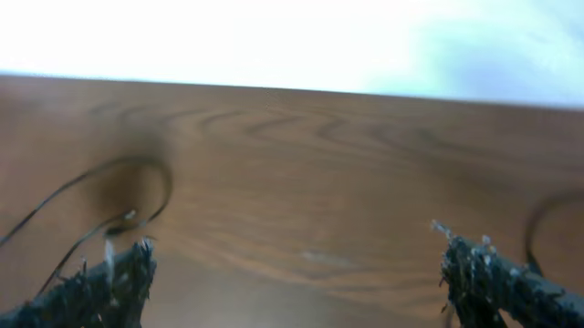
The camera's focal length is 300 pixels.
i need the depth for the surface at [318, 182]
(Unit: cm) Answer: 48.5
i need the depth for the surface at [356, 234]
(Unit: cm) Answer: 43.4
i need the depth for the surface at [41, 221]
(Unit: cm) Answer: 55.4
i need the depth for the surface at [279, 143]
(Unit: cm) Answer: 53.4
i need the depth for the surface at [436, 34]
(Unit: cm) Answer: 40.8
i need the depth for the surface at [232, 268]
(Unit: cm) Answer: 44.5
